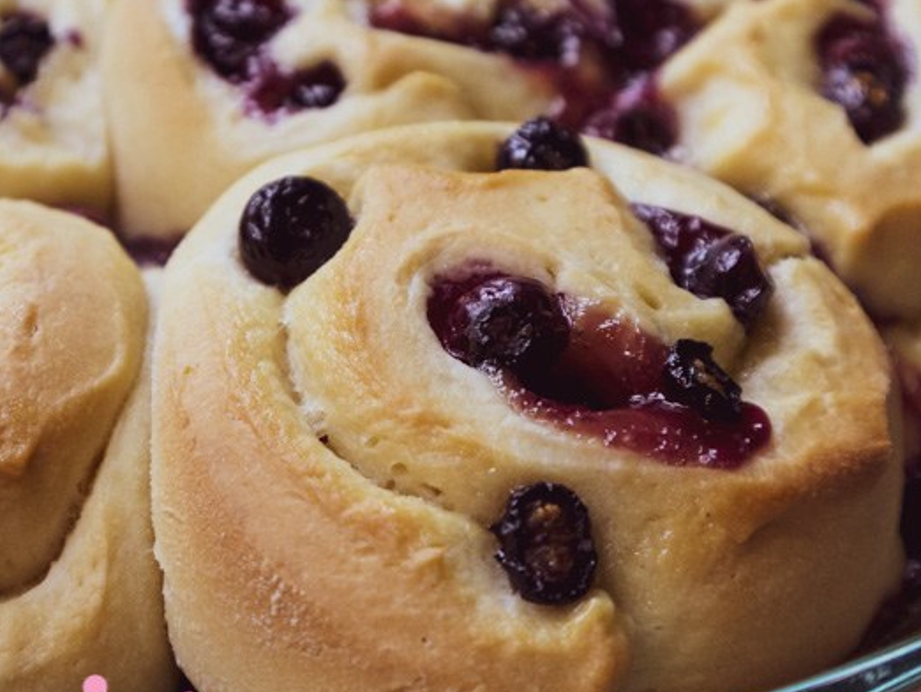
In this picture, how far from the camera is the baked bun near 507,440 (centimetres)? 23.8 centimeters
